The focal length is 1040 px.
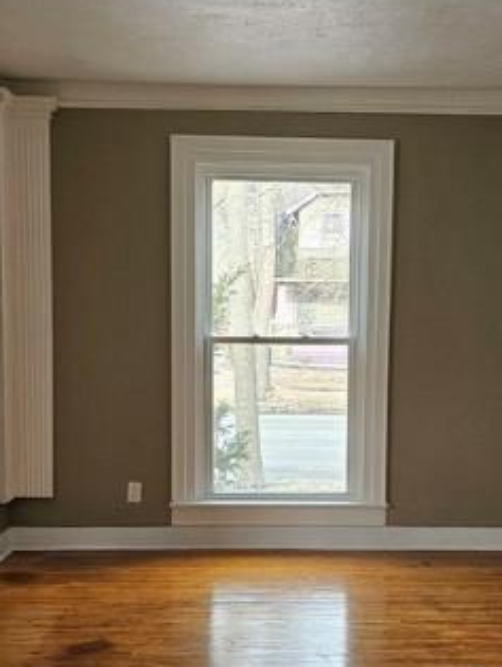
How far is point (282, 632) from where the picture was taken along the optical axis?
436 centimetres

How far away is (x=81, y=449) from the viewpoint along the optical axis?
5.89 meters

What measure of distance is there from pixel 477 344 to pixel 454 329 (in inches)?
6.2

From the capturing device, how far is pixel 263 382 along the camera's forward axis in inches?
233

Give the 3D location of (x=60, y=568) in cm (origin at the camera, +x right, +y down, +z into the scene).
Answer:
(-101, 125, 550)

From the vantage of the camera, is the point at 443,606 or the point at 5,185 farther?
the point at 5,185

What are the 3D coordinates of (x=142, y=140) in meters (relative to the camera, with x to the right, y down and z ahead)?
(-0.58, -1.03, 5.86)

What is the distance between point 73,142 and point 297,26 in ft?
5.97

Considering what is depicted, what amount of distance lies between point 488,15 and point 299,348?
7.37 ft

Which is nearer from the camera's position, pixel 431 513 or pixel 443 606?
pixel 443 606

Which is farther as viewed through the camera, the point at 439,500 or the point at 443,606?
the point at 439,500

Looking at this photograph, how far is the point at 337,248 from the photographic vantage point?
19.4 feet

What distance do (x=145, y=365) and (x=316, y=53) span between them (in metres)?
1.95

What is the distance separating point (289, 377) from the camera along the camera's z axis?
592cm

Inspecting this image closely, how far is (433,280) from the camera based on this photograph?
582 centimetres

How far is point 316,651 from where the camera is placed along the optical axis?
4115mm

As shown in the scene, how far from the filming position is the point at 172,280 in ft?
19.2

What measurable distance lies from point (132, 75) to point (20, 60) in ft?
1.84

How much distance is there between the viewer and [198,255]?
19.3ft

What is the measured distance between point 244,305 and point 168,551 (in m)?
1.45

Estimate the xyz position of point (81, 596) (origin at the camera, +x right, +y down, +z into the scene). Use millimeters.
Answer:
(-812, 1265, 4957)
